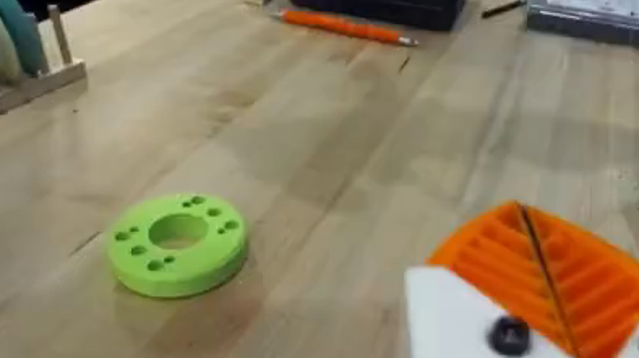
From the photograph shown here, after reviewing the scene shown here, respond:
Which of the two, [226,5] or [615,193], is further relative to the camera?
[226,5]

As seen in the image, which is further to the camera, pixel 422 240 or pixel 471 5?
pixel 471 5

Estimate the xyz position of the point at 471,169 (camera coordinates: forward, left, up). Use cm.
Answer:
(50.9, -13.4, 0.9)

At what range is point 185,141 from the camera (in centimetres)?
53.6

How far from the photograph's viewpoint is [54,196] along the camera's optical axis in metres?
0.467

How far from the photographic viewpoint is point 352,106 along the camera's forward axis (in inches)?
23.58

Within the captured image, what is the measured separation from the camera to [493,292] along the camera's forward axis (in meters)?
0.127

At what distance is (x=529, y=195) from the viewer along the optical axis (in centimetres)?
47.8

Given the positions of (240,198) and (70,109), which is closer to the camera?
(240,198)

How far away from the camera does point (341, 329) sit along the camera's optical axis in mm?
361

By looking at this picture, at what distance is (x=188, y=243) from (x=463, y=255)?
0.307 meters

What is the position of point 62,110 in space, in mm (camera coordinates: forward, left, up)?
(575, 235, 62)

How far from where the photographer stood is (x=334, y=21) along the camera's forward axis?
0.762 meters

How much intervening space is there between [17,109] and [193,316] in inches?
12.69

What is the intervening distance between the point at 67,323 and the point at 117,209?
0.109m

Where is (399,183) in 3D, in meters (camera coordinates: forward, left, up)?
(0.488, -0.067, -0.004)

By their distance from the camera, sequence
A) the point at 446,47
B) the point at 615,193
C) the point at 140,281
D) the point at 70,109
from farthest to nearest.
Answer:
the point at 446,47 > the point at 70,109 > the point at 615,193 > the point at 140,281

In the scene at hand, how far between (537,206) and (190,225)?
0.270 m

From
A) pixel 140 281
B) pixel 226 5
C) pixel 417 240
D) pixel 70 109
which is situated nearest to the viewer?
pixel 140 281

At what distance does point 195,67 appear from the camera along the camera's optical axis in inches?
25.99

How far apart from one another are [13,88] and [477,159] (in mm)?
428

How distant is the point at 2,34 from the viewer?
0.540 metres

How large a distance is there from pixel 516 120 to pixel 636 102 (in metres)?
0.157
